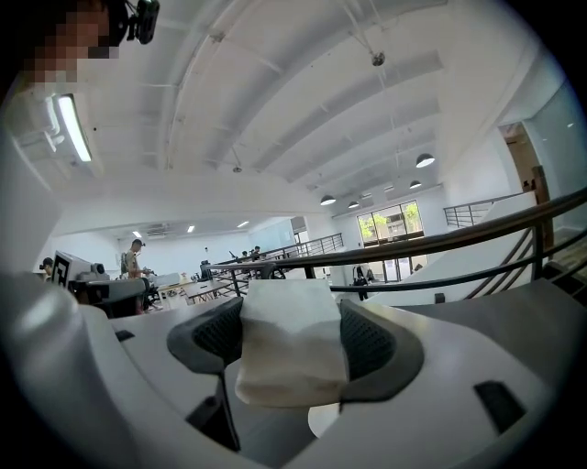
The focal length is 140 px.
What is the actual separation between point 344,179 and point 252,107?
5049 millimetres

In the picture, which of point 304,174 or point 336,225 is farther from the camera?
point 336,225

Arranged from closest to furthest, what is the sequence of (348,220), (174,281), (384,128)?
(174,281) → (384,128) → (348,220)

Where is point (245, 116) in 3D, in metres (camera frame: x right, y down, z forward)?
(-0.950, -2.350, 2.199)

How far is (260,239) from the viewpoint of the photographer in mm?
6644

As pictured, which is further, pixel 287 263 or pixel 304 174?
pixel 304 174

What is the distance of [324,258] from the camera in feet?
2.623

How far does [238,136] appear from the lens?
253.0cm

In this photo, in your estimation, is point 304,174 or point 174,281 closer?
point 174,281

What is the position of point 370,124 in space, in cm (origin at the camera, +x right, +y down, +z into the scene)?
(218.0, -312.8, 301.8)

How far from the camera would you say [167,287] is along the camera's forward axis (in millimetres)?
2199

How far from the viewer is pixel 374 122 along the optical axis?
2936 mm

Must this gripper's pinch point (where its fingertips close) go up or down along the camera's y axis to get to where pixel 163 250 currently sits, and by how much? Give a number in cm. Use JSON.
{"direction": "down", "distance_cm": 74.4}

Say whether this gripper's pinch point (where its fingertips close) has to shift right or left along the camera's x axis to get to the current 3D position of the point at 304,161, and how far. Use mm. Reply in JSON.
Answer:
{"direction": "right", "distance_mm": 438}

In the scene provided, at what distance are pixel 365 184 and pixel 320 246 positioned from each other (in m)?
3.934

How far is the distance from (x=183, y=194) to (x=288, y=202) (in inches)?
142.35

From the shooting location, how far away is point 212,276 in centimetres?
292.4

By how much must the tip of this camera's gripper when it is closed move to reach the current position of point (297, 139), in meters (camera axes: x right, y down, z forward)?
(0.130, -2.580, 3.172)

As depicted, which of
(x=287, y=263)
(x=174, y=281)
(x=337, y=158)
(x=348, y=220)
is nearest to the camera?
(x=287, y=263)

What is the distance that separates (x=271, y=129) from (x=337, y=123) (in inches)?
69.08

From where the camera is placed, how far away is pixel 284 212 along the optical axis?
5.202m

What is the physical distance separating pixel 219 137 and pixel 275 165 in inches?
88.13

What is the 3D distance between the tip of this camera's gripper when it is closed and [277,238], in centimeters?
631.5

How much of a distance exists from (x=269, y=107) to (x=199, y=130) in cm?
151.8

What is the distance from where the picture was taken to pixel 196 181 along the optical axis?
10.262 feet

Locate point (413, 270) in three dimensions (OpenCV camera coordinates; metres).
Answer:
(7.031, 2.132, 6.501)

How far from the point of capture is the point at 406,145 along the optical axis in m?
3.689
